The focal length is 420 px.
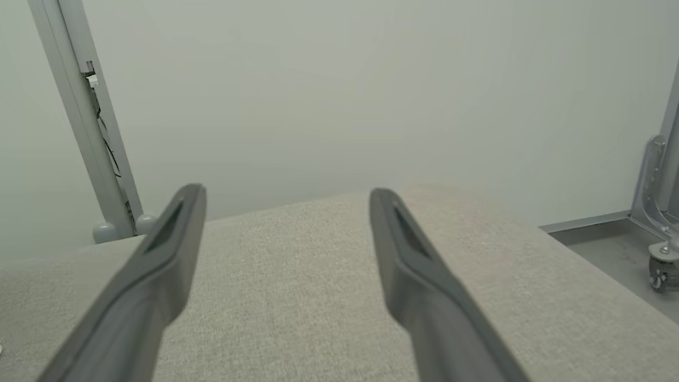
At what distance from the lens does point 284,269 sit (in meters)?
0.33

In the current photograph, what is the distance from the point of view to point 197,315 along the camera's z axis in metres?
0.28

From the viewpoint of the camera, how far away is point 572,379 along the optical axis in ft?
0.76

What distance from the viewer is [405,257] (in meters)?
0.09

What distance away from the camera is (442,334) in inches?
2.83

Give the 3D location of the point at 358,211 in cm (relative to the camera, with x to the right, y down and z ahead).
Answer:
(1.7, 2.0, 41.2)

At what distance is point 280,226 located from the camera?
396 millimetres

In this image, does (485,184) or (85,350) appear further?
(485,184)

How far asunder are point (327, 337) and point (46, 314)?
0.21 metres

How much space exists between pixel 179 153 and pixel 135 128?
0.08 meters

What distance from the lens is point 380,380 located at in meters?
0.24

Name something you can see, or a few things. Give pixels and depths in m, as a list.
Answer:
- slanted grey metal post (64, 61): 0.537 m

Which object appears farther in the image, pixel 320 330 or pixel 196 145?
pixel 196 145

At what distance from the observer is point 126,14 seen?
0.53 metres

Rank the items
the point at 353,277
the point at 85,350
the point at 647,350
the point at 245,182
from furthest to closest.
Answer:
1. the point at 245,182
2. the point at 353,277
3. the point at 647,350
4. the point at 85,350

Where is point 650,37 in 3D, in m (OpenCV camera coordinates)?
(0.547, -0.272, 0.771)

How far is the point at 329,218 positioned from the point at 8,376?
0.891 feet

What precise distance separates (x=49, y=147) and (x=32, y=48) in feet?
0.48
